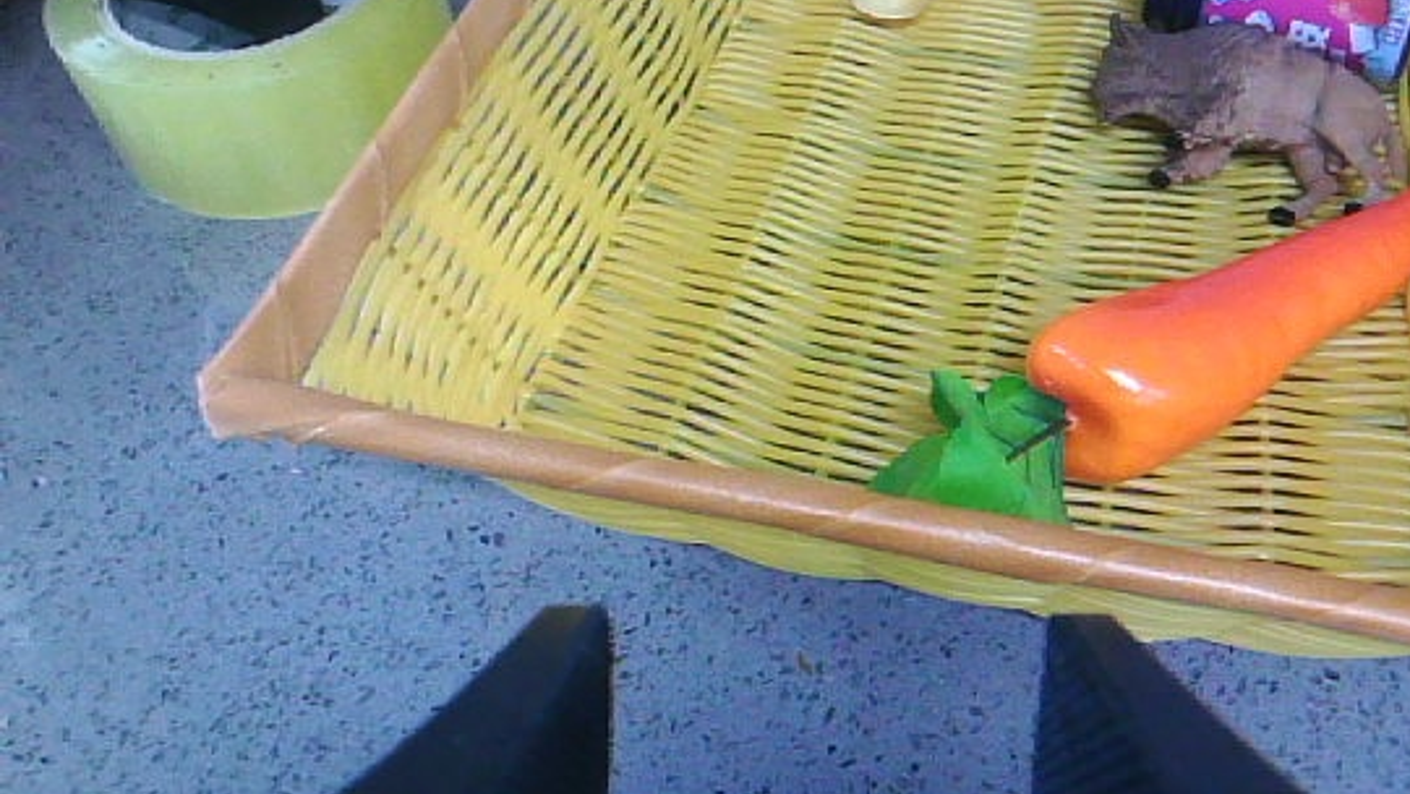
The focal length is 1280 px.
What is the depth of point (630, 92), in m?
0.37
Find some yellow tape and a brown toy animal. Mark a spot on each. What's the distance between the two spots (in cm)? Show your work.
Yellow tape: at (251, 131), depth ≈ 36.3 cm
Brown toy animal: at (1233, 87), depth ≈ 36.2 cm
Difference in the image plane ≈ 27.5 cm
Depth difference = 36.3 - 36.2 = 0.1 cm
Distance = √(difference in the image plane² + depth difference²) = √(27.5² + 0.1²) = 27.5 cm
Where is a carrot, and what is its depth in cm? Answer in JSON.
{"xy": [1152, 366], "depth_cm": 28.7}
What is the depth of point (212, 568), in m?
0.31
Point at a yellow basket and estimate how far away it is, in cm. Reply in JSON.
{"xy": [654, 262], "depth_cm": 35.5}
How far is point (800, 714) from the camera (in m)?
0.28
